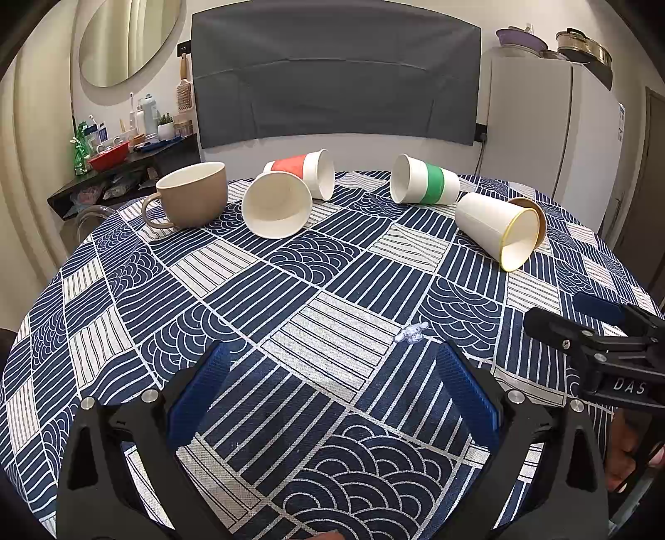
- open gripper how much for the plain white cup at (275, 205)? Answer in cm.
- Approximately 7.6 centimetres
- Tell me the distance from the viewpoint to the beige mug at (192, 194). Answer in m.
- Approximately 0.264 metres
